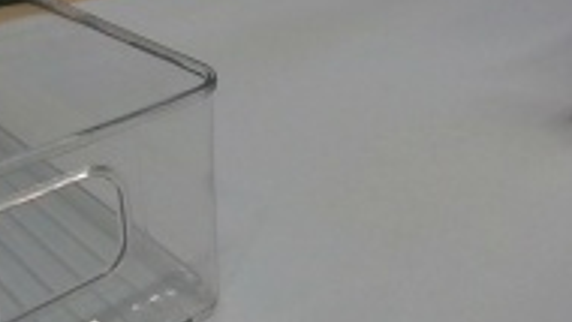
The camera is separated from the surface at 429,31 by 16.8 in.
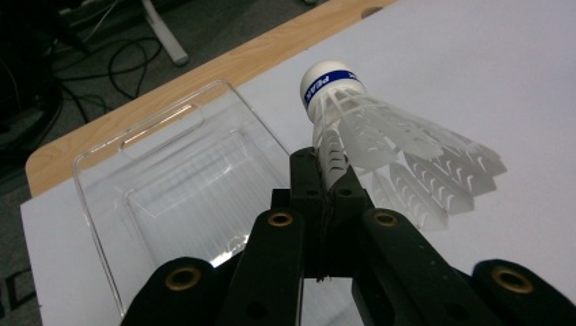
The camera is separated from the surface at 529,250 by 10.1 in.
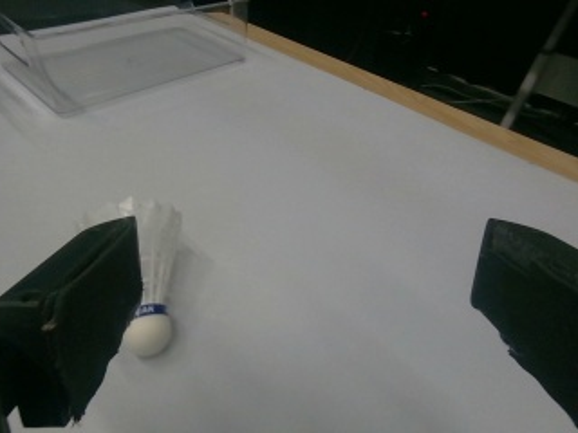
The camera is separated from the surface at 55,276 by 2.5 in.
